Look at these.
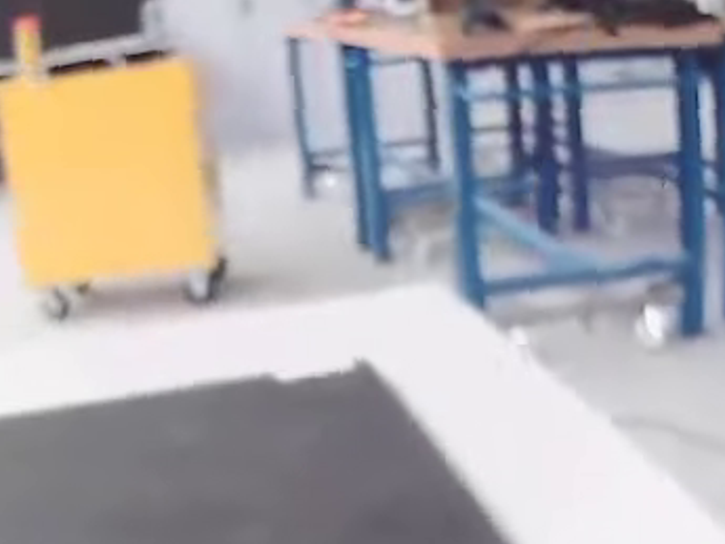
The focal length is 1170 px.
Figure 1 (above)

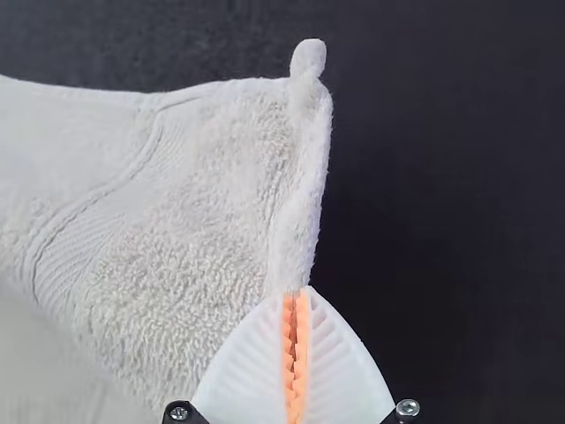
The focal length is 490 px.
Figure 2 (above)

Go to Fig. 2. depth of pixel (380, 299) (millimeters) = 180
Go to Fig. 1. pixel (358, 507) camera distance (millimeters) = 683
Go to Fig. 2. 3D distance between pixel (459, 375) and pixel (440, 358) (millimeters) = 11
